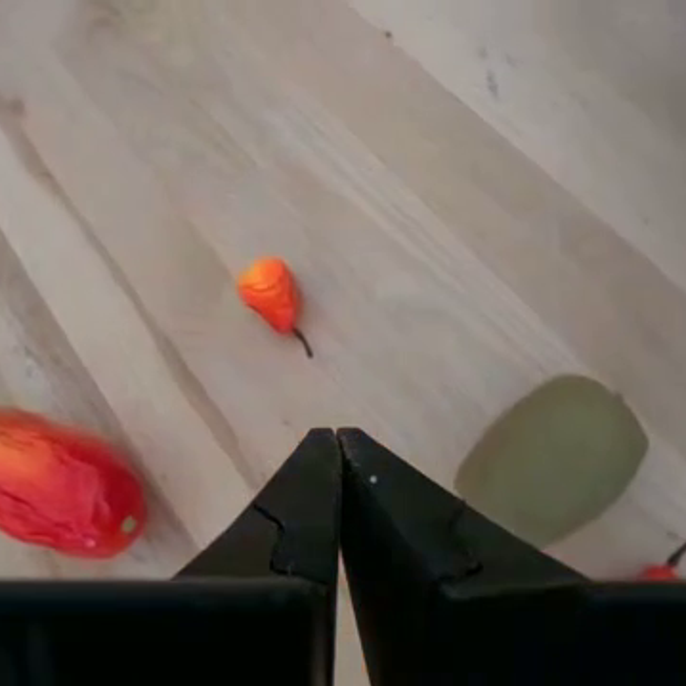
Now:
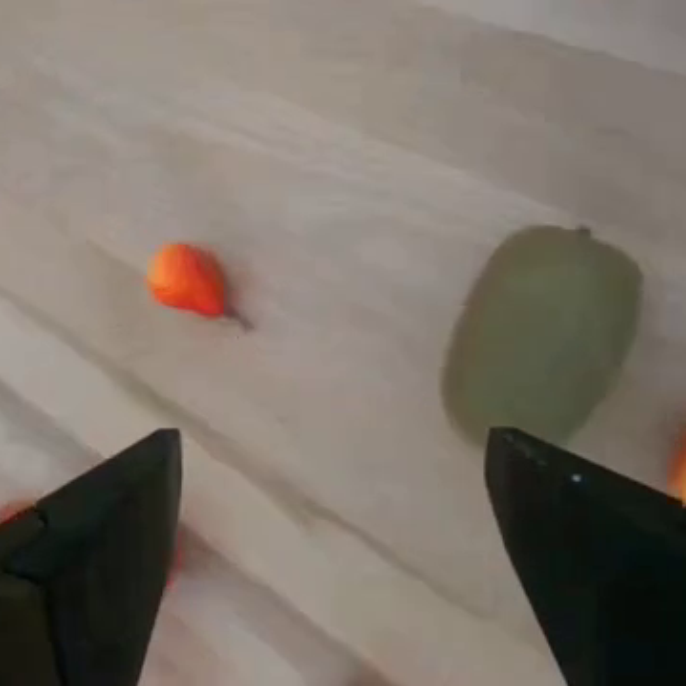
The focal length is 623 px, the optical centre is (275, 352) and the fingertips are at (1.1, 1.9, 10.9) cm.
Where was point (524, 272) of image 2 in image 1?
[567, 407]
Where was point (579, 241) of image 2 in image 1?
[614, 404]
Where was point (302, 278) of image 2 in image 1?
[370, 334]
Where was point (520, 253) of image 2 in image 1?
[567, 393]
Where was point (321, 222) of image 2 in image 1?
[405, 299]
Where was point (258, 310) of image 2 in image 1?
[319, 342]
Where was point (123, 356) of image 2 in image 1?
[172, 327]
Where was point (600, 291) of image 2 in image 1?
[614, 449]
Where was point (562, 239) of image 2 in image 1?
[603, 397]
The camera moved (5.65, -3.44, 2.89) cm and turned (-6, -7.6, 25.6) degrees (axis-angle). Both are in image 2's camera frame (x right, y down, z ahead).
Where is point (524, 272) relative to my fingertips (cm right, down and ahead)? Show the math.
Same point in image 1: (567, 407)
Lens distortion: small
Without the rotation = (567, 407) rotated by (6, 7.6, -25.6) degrees = (655, 184)
Disparity in x = 655 - 524 = 131 px
Pixels from centre = 655 - 275 = 380 px
Depth = (focal length · move right - pixels from centre · move ahead) / disparity = (623 · 5.65 - 380 · 2.89) / 131 = (3519.95 - 1098.2) / 131 = 2421.75 / 131 = 18.5 cm
Right of the camera = (x - centre x) · depth / focal length = (524 - 275) · 18.5 / 623 = 7.4 cm
Down from the camera = (y - centre y) · depth / focal length = (272 - 352) · 18.5 / 623 = -2.4 cm
Offset = (right, down, depth) - fingertips = (7.4, -2.4, 18.5) - (1.1, 1.9, 10.9) = (6.3, -4.3, 7.6) cm
Between the fingers? no
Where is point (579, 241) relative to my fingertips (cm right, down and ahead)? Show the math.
Same point in image 1: (614, 404)
Lens distortion: small
Without the rotation = (614, 404) rotated by (6, 7.6, -25.6) degrees = (704, 157)
Disparity in x = 704 - 579 = 125 px
Pixels from centre = 704 - 275 = 429 px
Depth = (focal length · move right - pixels from centre · move ahead) / disparity = (623 · 5.65 - 429 · 2.89) / 125 = (3519.95 - 1239.81) / 125 = 2280.14 / 125 = 18.2 cm
Right of the camera = (x - centre x) · depth / focal length = (579 - 275) · 18.2 / 623 = 8.9 cm
Down from the camera = (y - centre y) · depth / focal length = (241 - 352) · 18.2 / 623 = -3.2 cm
Offset = (right, down, depth) - fingertips = (8.9, -3.2, 18.2) - (1.1, 1.9, 10.9) = (7.8, -5.1, 7.3) cm
Between the fingers? no
